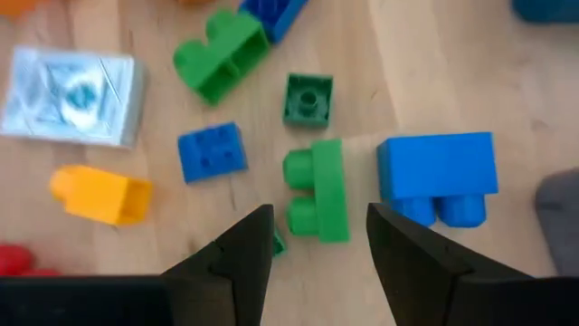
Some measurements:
(1) If the gripper ignored the item closer to the image's bottom edge, which of the small green square brick at (x=308, y=98) or the bigger blue brick at (x=439, y=177) would it pick?
A. the bigger blue brick
B. the small green square brick
Solution: B
(2) In a Ken Burns effect going from the small green square brick at (x=308, y=98) to the small blue brick at (x=210, y=150), does the view drift left or right?
A. right
B. left
Solution: B
(3) Suppose the small blue brick at (x=210, y=150) leans over sideways onto the small green square brick at (x=308, y=98). Which side of the small blue brick at (x=210, y=150) should be propped, right or left, camera's view?
A. left
B. right
Solution: B
(4) Which way should the camera pan to push the bigger blue brick at (x=439, y=177) further from the centre of the view, right or left?
A. left
B. right
Solution: A
(5) If this photo were cut into a left photo and a right photo, which one, right or left, would the bigger blue brick at (x=439, y=177) mostly fit into?
A. right
B. left
Solution: A
